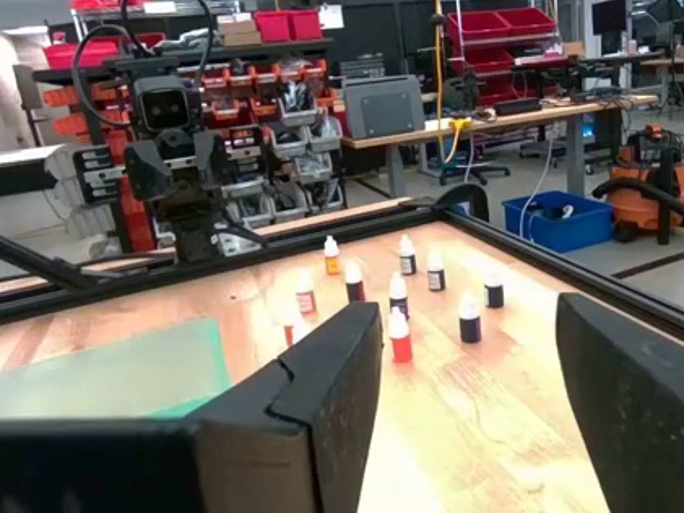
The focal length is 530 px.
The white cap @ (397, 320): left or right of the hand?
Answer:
Left.
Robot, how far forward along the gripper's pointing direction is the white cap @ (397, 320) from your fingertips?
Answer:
Around 30.0 centimeters.
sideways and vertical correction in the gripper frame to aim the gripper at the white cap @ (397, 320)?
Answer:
3.1 centimeters left, then 18.3 centimeters down.
